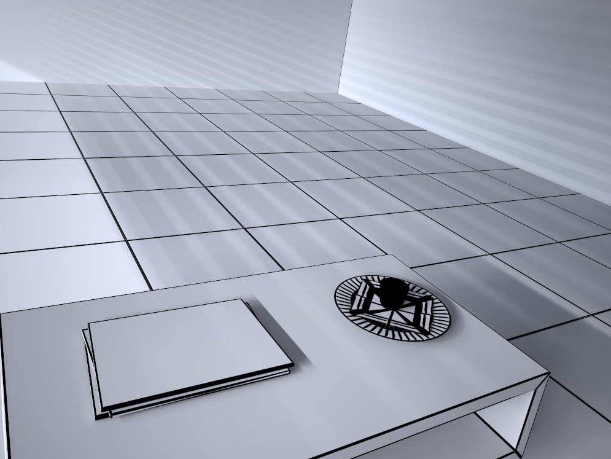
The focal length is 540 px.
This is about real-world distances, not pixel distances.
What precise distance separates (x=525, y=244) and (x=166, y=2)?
437cm

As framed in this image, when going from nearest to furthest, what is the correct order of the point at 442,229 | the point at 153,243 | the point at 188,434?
the point at 188,434, the point at 153,243, the point at 442,229

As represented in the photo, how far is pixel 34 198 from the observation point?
2.82 meters

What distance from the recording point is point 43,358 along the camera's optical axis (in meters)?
1.20

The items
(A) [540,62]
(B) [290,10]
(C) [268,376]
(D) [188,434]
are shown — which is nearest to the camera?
(D) [188,434]

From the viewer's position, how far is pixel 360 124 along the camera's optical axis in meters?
5.54

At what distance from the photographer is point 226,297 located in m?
1.52

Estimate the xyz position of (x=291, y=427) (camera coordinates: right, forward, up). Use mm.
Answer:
(-28, 1128, -391)

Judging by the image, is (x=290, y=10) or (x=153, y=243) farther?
(x=290, y=10)

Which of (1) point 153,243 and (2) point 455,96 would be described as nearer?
(1) point 153,243

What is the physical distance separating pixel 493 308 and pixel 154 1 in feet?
15.4

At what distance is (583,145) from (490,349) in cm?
341

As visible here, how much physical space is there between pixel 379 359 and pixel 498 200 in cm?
285

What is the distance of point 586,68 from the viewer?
13.6 feet

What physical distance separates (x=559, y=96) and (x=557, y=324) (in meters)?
2.65

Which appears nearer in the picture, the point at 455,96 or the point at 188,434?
the point at 188,434

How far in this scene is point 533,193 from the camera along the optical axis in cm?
415

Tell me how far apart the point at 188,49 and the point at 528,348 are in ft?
16.0

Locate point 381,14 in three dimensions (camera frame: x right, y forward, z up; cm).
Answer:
(90, 613, 252)

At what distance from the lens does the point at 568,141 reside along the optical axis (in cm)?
436

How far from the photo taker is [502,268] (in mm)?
2862

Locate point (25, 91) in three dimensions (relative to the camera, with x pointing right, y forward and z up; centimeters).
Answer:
(-257, 485, 126)

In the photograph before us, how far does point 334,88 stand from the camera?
276 inches
